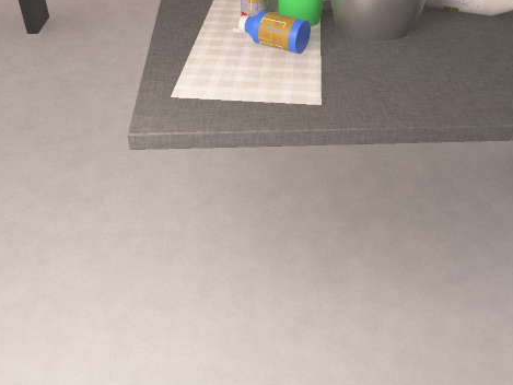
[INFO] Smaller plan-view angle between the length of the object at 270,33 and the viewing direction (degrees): 60 deg
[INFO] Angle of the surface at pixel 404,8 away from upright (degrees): 8 deg
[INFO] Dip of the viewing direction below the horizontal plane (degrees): 39 deg
